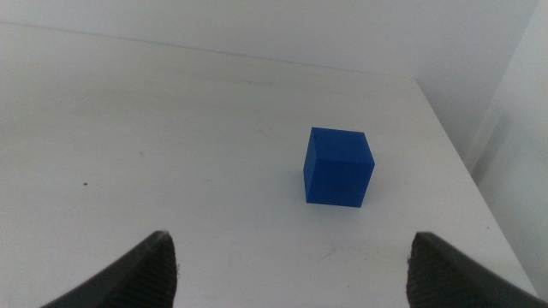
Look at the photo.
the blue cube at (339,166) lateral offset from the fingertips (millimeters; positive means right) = +48
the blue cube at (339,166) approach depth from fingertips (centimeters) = 21
